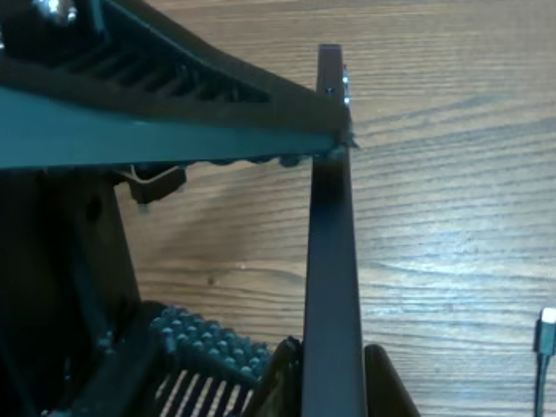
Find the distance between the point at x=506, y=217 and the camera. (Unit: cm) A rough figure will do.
Roughly 32 cm.
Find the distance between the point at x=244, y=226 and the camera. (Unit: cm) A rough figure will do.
Roughly 36 cm.
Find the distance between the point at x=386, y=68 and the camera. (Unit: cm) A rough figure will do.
Roughly 37 cm.
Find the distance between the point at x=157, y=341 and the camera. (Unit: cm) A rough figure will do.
Roughly 17 cm.
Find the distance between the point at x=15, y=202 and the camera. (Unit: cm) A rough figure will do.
Roughly 13 cm.
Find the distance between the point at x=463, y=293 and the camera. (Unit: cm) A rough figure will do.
Roughly 32 cm.
